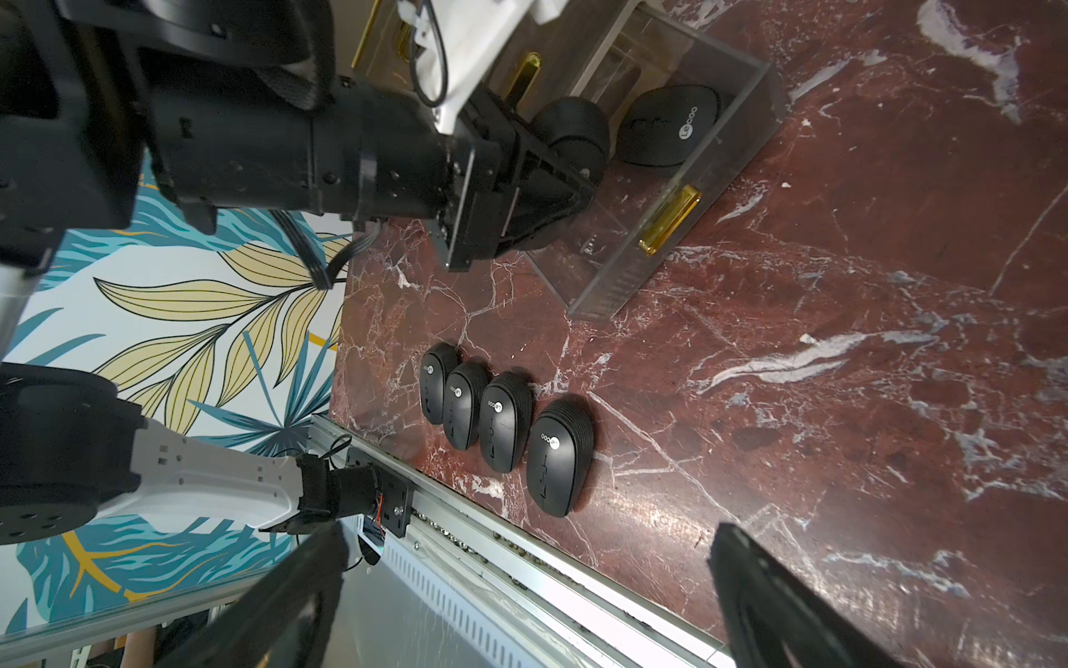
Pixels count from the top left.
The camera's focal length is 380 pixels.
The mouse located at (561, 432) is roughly 2.3 inches across.
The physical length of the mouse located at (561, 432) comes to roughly 3.8 inches.
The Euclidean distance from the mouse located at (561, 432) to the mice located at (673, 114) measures 9.8 inches.
